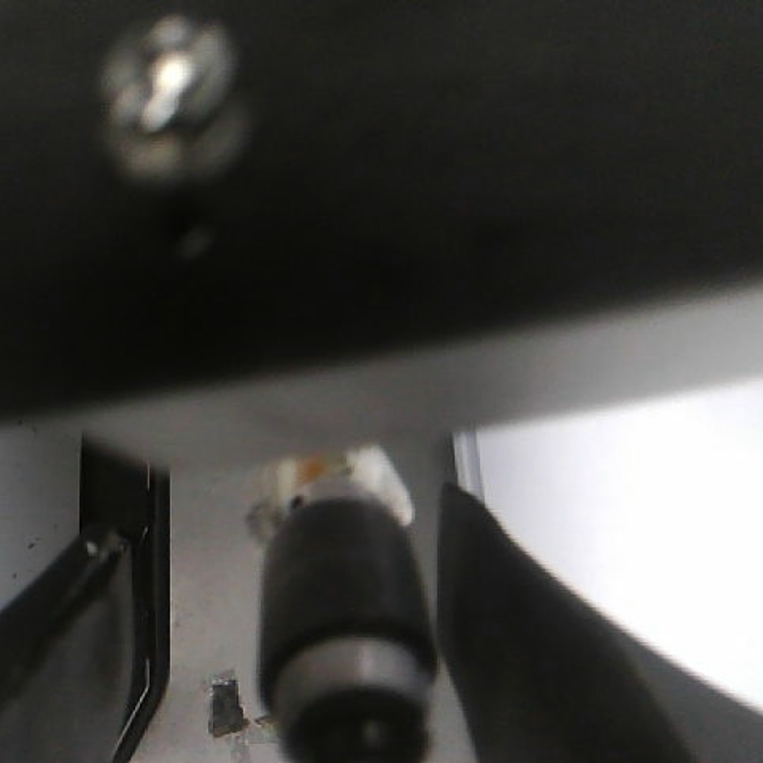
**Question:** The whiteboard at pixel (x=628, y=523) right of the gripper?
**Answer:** yes

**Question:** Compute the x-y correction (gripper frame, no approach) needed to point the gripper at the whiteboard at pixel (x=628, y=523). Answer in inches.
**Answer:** right by 6.6 inches / down by 5.4 inches

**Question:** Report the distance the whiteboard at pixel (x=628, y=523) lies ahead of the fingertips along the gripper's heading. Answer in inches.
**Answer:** 9.3 inches

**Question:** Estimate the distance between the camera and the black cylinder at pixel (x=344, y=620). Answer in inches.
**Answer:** 3.6 inches

